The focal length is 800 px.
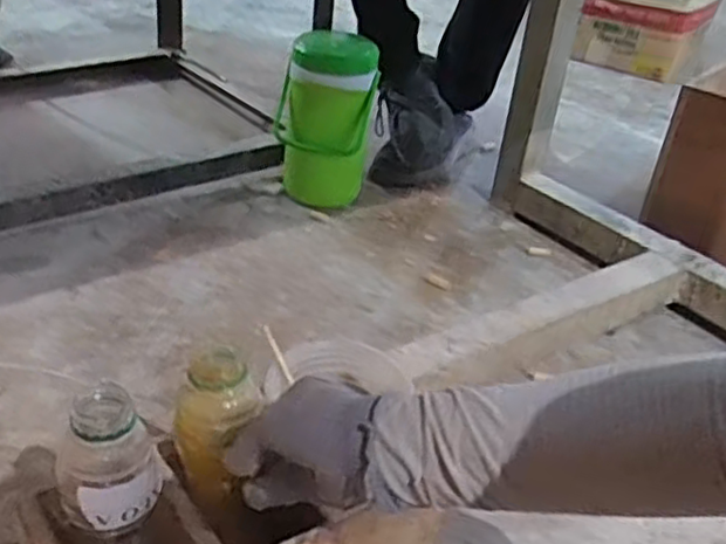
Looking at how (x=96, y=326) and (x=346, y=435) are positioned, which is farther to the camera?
(x=96, y=326)

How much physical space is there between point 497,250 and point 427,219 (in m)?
0.11

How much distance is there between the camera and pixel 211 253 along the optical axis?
104.1 centimetres

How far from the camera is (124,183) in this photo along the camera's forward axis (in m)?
1.10

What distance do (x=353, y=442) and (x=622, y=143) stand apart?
1205 mm

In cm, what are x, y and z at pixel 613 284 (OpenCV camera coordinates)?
(28.8, 1.4, 95.6)

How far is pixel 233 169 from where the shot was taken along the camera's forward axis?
3.884ft

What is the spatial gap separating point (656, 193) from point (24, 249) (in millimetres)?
799

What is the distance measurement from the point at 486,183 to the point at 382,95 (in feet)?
0.73

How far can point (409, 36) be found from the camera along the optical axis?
1.34 metres

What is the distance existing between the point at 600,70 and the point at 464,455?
4.991 ft

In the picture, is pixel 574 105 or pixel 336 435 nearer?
pixel 336 435

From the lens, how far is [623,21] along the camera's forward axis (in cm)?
176.5

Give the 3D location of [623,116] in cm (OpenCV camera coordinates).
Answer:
(50.0, -30.3, 158.5)

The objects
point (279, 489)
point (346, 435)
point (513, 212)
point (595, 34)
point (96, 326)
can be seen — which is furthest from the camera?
point (595, 34)

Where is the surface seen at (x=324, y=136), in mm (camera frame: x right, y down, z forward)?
(-57, -201, 1174)

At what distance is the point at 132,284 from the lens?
0.95 metres

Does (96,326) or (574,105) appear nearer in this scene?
(96,326)

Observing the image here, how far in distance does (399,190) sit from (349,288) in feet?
0.99

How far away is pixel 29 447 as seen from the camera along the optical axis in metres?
0.72

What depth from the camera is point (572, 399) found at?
16.18 inches

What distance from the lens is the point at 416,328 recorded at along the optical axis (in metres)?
0.95

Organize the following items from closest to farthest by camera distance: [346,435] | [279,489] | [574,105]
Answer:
[346,435]
[279,489]
[574,105]
